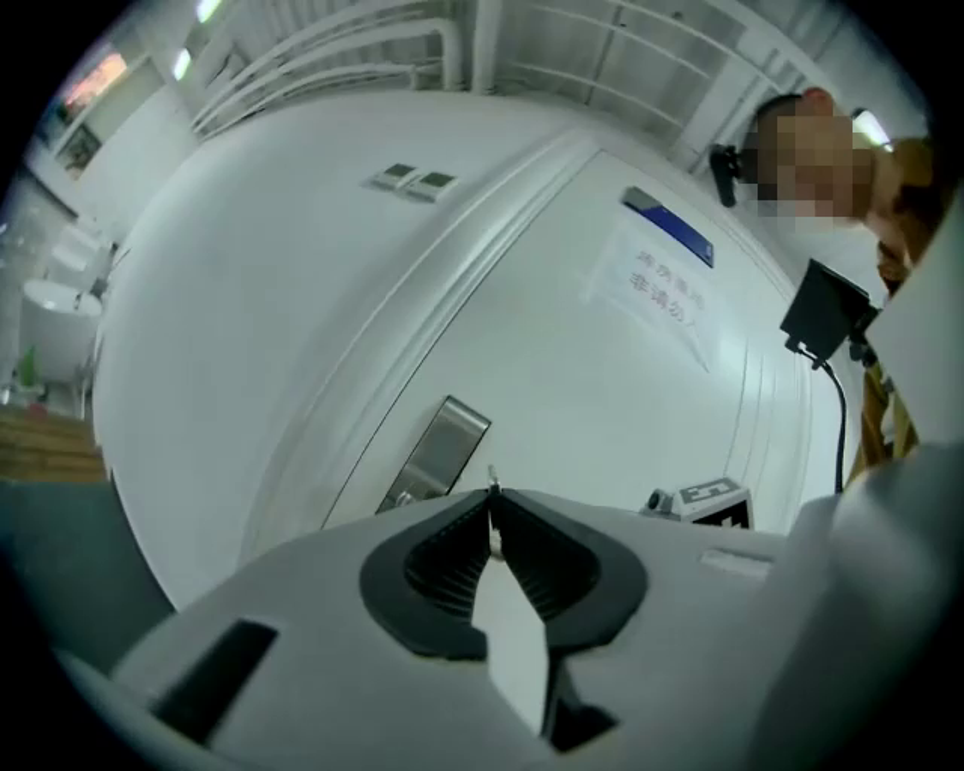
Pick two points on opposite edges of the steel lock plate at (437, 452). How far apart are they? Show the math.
True span: about 7.1 cm
Edge pixels: (411, 451), (459, 480)
Span in pixels = sqrt((459 - 411)^2 + (480 - 451)^2) = 56 px
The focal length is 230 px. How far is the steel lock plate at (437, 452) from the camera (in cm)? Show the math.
Distance = focal length * true span / span in pixels = 230 * 7.1 / 56 = 29.2 cm
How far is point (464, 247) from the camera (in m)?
0.334
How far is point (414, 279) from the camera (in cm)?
31.2
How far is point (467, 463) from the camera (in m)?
0.288
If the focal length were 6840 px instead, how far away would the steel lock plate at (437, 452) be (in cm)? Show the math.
Distance = focal length * true span / span in pixels = 6840 * 7.1 / 56 = 867.2 cm
